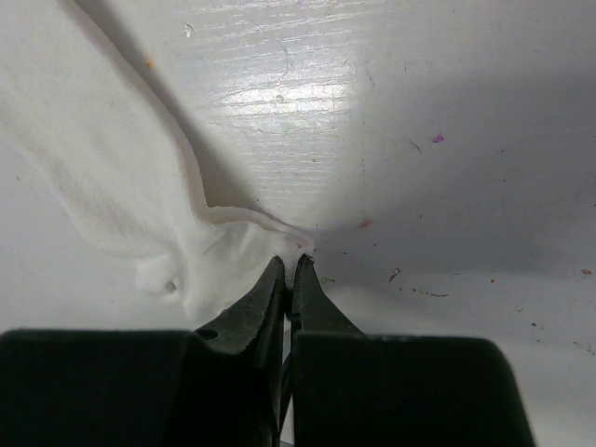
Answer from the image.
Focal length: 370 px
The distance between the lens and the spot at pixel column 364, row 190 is 127 mm.
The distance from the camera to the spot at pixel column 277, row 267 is 130 mm.
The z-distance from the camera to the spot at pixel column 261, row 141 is 128 mm.
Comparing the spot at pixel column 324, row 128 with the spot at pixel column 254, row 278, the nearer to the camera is the spot at pixel column 324, row 128.
